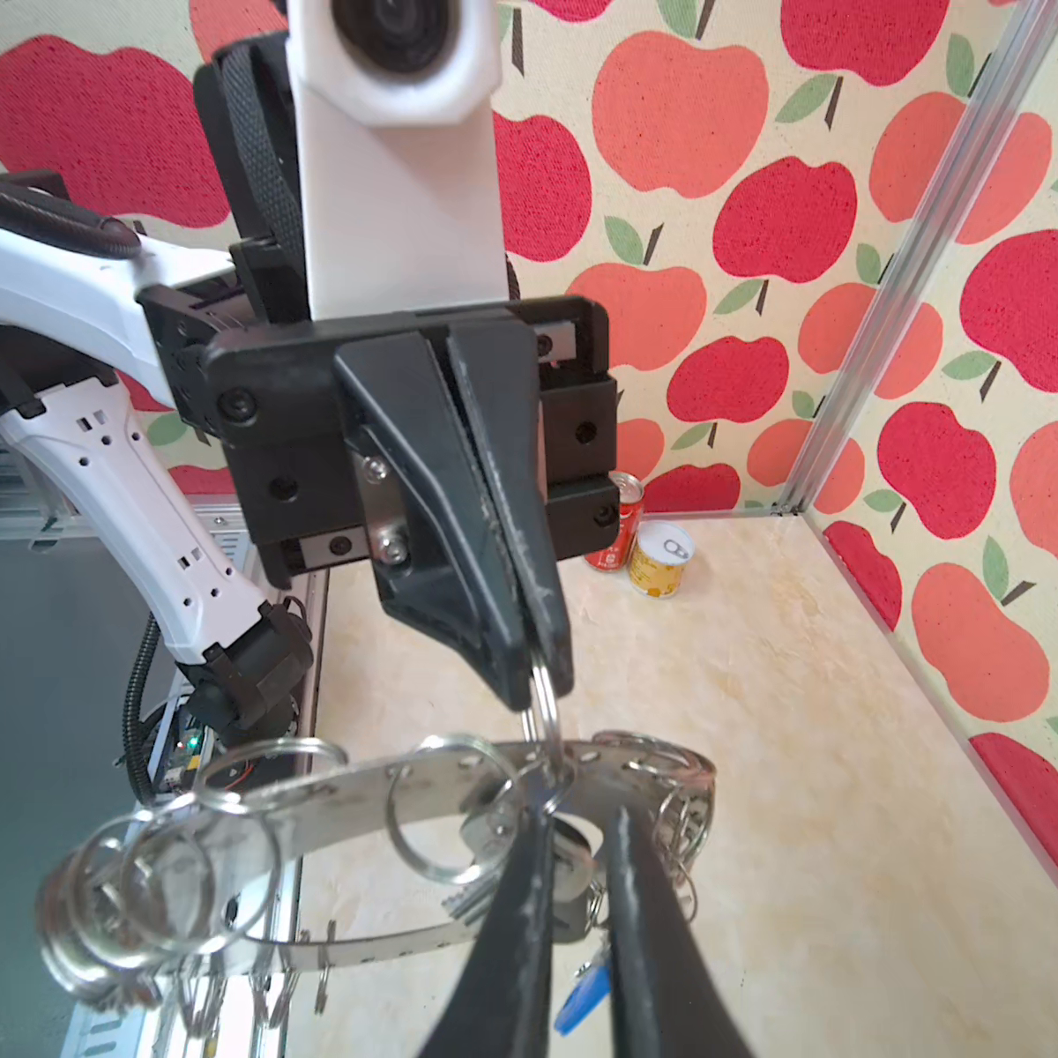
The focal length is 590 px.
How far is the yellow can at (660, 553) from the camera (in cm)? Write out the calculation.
Real span ≈ 9.4 cm
Opposite edges: (642, 593), (674, 524)
Span in the image = √((674 − 642)² + (593 − 524)²) = 76 px
Depth = focal length × real span ÷ span in the image = 590 × 9.4 ÷ 76 = 73.0 cm
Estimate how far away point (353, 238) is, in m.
0.14
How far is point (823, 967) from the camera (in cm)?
50.1
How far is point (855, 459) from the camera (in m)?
0.90
